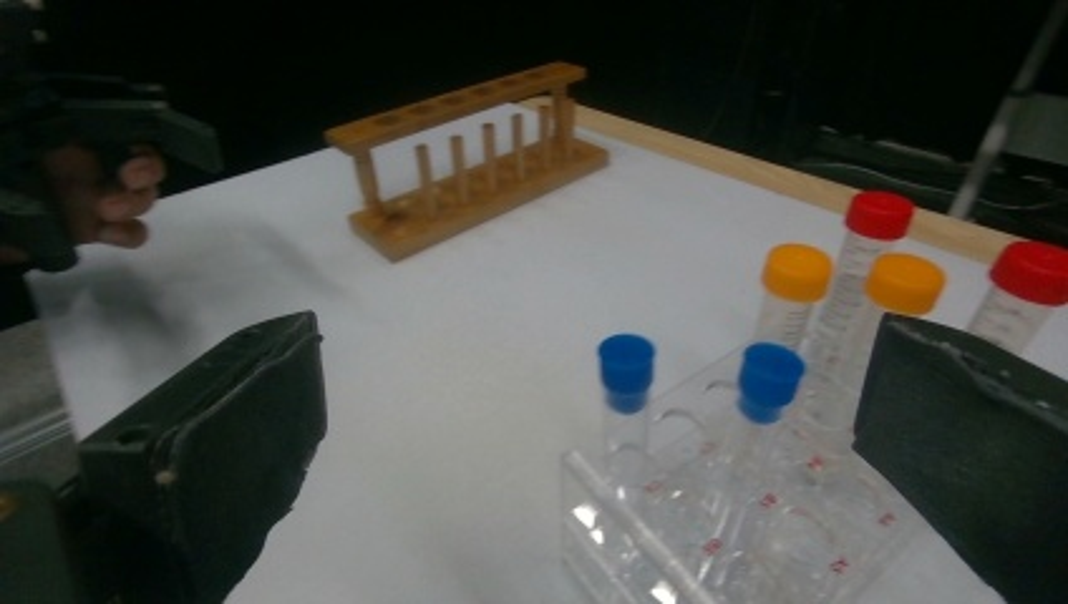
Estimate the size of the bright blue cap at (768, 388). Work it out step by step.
Real span ≈ 2.1 cm
Opposite edges: (762, 420), (777, 346)
Span in the image = √((777 − 762)² + (420 − 346)²) = 76 px
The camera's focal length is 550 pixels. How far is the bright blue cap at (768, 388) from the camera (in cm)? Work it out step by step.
Distance from the camera = focal length × real span ÷ span in the image = 550 × 2.1 ÷ 76 = 15.2 cm
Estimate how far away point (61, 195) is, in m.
0.324
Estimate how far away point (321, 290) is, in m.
0.385
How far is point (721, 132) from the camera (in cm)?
158.7
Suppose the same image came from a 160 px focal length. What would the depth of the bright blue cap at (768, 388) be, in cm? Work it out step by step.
Distance from the camera = focal length × real span ÷ span in the image = 160 × 2.1 ÷ 76 = 4.4 cm
